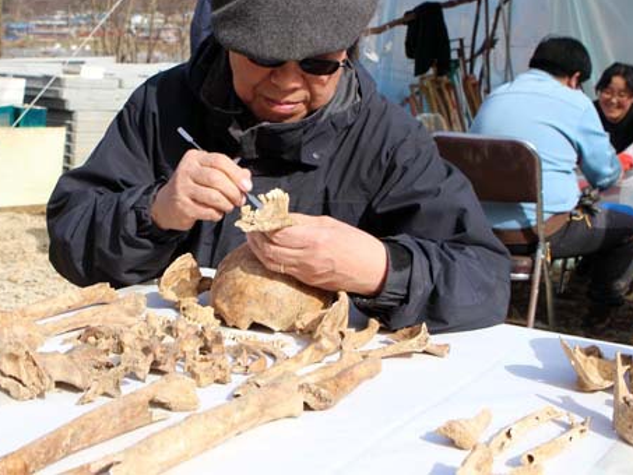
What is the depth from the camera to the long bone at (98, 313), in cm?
150.2
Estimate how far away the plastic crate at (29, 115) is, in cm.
753.1
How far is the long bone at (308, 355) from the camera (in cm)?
139.3
